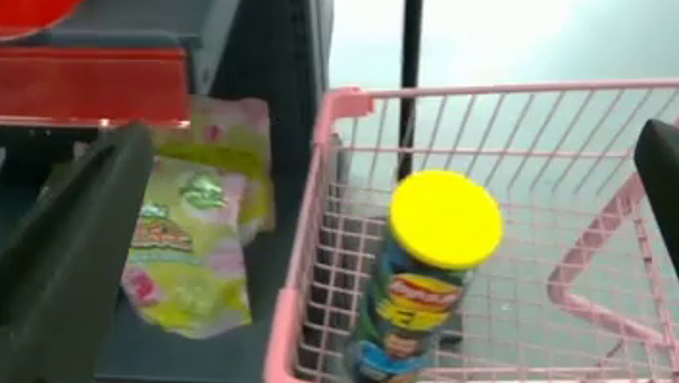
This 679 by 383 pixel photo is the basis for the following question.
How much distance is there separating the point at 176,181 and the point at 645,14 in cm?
175.3

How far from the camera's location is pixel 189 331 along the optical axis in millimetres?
659

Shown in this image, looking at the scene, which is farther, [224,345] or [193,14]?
[224,345]

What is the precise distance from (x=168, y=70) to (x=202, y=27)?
0.03m

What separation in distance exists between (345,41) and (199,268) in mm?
1340

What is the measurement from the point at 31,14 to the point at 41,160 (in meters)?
0.58

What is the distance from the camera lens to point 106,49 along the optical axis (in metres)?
0.31

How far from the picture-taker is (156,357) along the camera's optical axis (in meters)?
0.65

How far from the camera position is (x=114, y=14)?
32.1cm

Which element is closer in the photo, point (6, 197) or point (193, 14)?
point (193, 14)

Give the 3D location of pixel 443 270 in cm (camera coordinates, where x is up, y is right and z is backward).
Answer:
(-4.6, 5.9, -37.0)

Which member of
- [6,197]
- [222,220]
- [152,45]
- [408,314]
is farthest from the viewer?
[6,197]

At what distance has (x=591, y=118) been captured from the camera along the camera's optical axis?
1554 mm

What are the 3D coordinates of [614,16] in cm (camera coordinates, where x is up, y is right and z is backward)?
(52.2, 81.6, -185.9)

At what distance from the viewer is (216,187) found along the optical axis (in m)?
0.56

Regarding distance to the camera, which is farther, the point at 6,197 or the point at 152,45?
the point at 6,197

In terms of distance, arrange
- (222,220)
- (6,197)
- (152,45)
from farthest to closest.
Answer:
(6,197)
(222,220)
(152,45)

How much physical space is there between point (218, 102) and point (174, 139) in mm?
61

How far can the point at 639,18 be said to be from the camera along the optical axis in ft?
6.07

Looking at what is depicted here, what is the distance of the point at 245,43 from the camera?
2.192 feet

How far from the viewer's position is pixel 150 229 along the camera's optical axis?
23.10 inches

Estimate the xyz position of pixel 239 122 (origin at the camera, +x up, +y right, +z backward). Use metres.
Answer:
(0.068, -0.101, -0.622)

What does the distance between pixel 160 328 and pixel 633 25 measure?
66.14 inches
